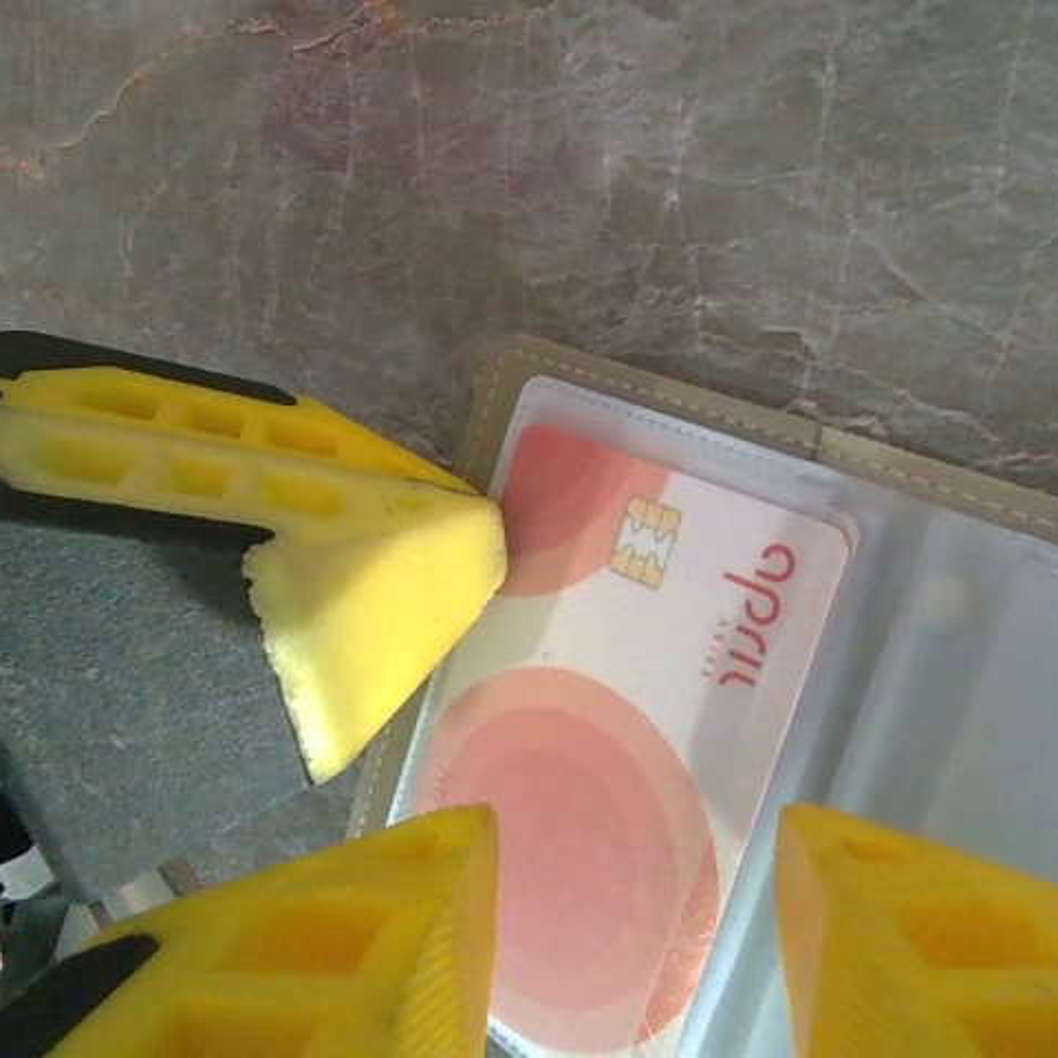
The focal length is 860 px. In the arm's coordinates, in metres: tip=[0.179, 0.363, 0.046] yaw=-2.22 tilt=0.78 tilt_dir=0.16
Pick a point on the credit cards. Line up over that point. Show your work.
Credit cards: at (651, 662)
Going straight down, the gripper lands at: (736, 803)
Error right in the picture ≈ -0.013 m
Error up in the picture ≈ 0.018 m
Picture right, in the arm's axes = (cos(yaw), sin(yaw)) = (cos(-2.22), sin(-2.22)) = (-0.605, -0.797)
Picture up, in the arm's axes = (-sin(yaw), cos(yaw)) = (0.797, -0.605)
Move = error right × picture right + error up × picture up = -0.013 × (-0.605, -0.797) + 0.018 × (0.797, -0.605) = (0.022, -0.001) m
Goal = tip + move = (0.179, 0.363) + (0.022, -0.001) = (0.201, 0.362) m
Length of the move = √(0.022² + (-0.001)²) = 0.022 m
Lined up before moving (within 0.02 m)? 0.022 ≥ 0.02, so no
